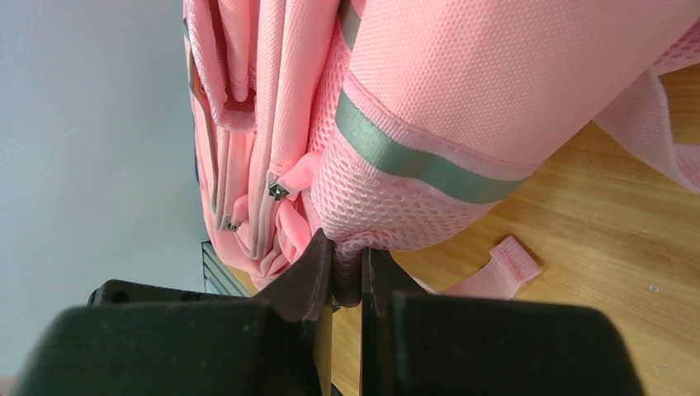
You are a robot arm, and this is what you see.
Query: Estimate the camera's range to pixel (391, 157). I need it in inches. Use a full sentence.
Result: The camera sees pixel (391, 157) at a depth of 4in.
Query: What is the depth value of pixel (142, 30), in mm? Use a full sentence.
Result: The depth of pixel (142, 30) is 504mm.
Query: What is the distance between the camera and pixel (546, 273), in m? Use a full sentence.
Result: The range from the camera to pixel (546, 273) is 0.20m.
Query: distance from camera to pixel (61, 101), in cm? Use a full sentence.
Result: Pixel (61, 101) lies at roughly 47cm from the camera.
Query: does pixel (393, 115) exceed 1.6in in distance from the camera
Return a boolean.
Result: true
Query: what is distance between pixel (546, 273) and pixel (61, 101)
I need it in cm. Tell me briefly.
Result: Straight-line distance, pixel (546, 273) to pixel (61, 101): 59cm.
